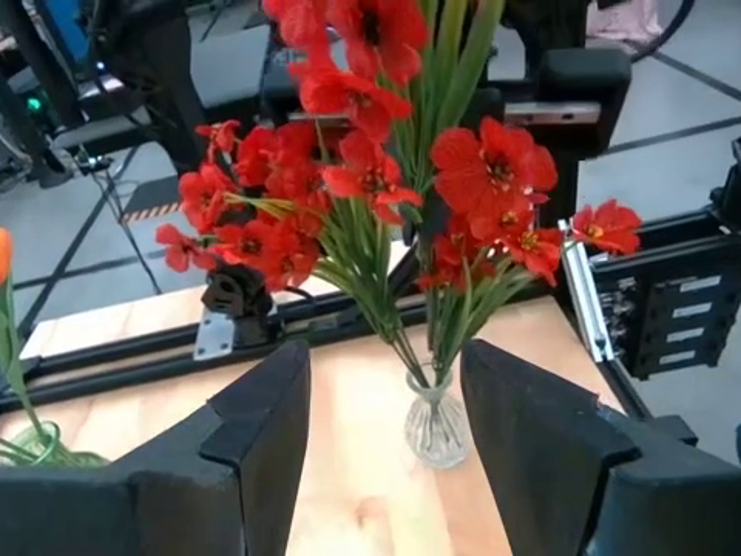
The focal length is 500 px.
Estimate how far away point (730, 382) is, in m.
1.360
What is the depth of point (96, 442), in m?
0.581
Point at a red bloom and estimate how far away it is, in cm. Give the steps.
Pixel: (604, 229)
Edges: (573, 223), (637, 228)
Apparent size = √((637 - 573)² + (228 - 223)²) = 64 px
Real size ≈ 3.5 cm
Distance = focal length · real size / apparent size = 500 · 3.5 / 64 = 27.3 cm
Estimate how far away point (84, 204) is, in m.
3.352
